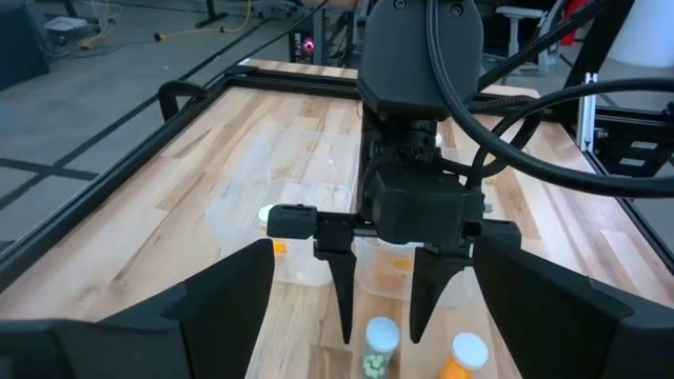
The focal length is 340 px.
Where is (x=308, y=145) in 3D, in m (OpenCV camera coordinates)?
(-0.055, -0.081, 0.588)

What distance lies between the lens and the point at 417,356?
0.31 m

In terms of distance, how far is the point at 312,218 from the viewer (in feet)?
0.76

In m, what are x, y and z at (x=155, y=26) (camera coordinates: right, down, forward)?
(-2.208, -1.985, 4.033)

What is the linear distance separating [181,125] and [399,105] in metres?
0.55

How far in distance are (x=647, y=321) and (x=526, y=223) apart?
1.492 feet

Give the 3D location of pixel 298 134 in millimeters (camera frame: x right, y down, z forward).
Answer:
(-75, -106, 616)

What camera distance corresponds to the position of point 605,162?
0.73 metres

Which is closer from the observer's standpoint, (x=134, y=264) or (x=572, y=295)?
(x=572, y=295)

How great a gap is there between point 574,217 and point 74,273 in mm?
630

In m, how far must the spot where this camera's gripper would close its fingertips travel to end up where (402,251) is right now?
0.21

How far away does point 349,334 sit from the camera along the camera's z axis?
0.849 feet

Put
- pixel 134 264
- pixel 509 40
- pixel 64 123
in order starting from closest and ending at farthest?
pixel 134 264 < pixel 509 40 < pixel 64 123

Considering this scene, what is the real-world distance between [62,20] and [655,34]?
18.563 feet

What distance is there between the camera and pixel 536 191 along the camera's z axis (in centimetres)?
52.1

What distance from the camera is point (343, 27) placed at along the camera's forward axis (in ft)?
9.09

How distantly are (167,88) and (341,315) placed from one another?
2.019 feet

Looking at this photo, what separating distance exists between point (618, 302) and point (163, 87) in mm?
763

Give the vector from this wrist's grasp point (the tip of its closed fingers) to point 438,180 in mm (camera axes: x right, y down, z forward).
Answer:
(48, -26, 92)

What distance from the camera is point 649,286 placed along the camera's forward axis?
388 millimetres

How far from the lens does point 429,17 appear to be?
0.17 metres

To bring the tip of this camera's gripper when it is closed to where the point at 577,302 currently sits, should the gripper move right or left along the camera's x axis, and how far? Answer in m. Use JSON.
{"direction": "right", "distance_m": 0.035}

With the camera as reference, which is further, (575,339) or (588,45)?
(588,45)

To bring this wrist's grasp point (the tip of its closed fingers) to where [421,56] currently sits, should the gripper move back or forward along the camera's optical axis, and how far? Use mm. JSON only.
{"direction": "forward", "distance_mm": 59}

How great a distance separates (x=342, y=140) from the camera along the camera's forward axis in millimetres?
607

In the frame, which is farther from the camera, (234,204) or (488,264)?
(234,204)

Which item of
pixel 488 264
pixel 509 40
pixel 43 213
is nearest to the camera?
pixel 488 264
